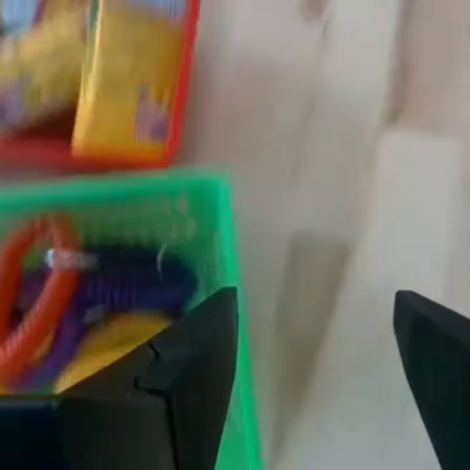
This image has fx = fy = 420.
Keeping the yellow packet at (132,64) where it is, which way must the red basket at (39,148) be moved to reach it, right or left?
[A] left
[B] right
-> B
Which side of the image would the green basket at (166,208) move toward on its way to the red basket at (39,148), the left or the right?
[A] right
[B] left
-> B
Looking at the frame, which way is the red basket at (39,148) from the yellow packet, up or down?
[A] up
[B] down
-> B
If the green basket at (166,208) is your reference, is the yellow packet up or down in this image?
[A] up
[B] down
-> A
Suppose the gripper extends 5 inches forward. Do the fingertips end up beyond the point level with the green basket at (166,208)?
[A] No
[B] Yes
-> B
